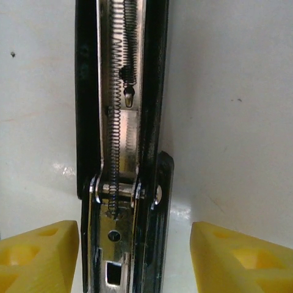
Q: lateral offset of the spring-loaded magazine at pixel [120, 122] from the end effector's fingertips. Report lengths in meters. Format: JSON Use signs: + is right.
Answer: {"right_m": -0.004}
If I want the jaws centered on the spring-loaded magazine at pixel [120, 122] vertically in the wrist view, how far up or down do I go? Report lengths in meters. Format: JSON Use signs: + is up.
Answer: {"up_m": 0.047}
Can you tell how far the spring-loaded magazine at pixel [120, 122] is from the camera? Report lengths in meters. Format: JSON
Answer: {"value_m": 0.070}
